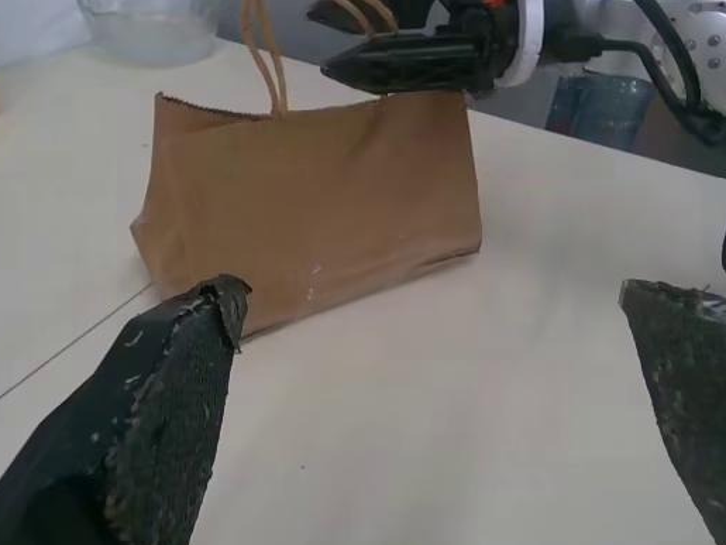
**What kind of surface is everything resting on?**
It is a smooth, white tabletop.

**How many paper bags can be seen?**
One

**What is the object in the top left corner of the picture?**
A clear, see-through container

**Quick sanity check: point (162,115) more than 12 centimetres out from the camera?**
Yes.

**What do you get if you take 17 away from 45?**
28

**how far away is point (236,181) from the camera in this shot
(in cm) Digits only.**
28.7

**How far away from the viewer does the bag at pixel (310,198) sit? (in cm) Digits only.**
30.9

**Depth to point (124,343), please. (in cm) Digits only.**
7.3

